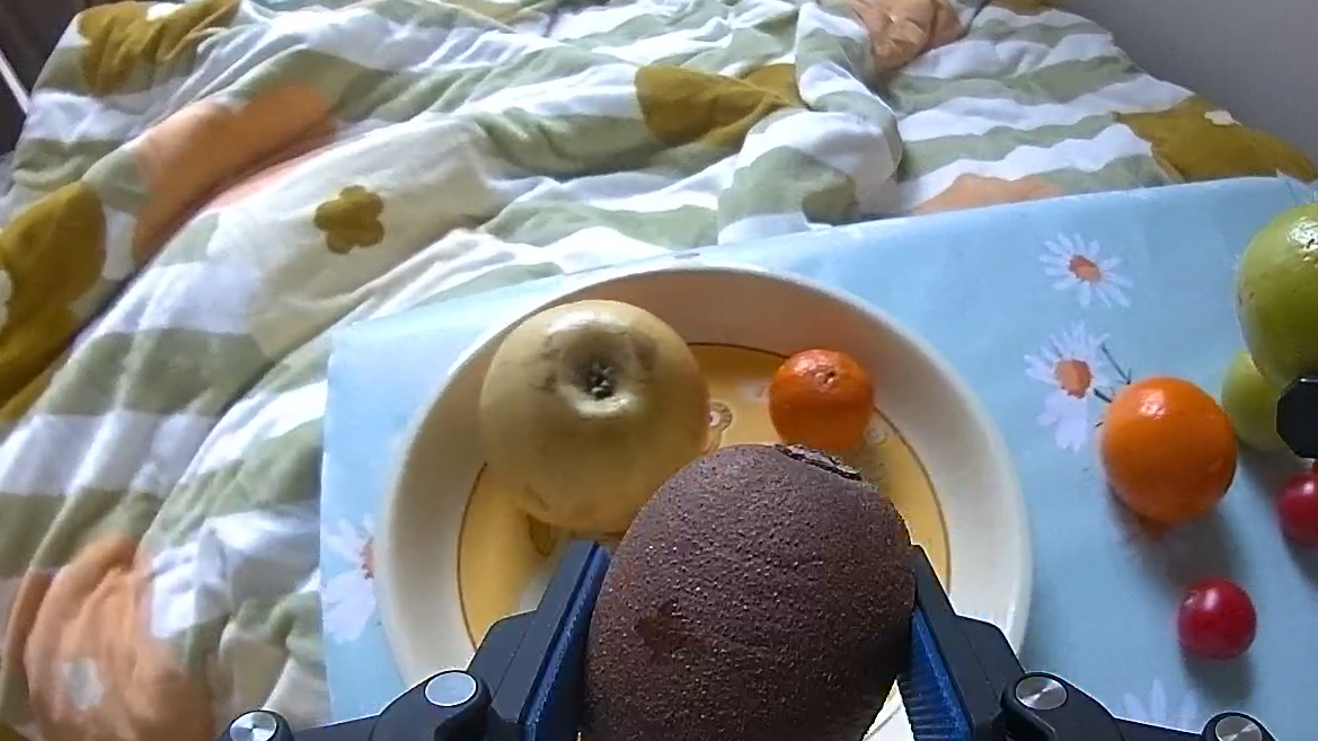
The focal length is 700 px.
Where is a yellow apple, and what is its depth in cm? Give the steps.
Position in the image: (593, 400)
Endpoints: (506, 491), (670, 327)
Size in the image = sqrt((670 - 506)^2 + (491 - 327)^2) = 232 px
Actual size: about 6.8 cm
Depth = focal length * actual size / size in the image = 700 * 6.8 / 232 = 20.5 cm
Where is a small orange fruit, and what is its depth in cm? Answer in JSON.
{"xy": [1169, 437], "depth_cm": 21.5}
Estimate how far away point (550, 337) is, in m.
0.189
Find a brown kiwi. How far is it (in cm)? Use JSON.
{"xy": [750, 625], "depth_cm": 8.8}
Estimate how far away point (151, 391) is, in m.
0.419
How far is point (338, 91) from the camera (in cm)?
61.9
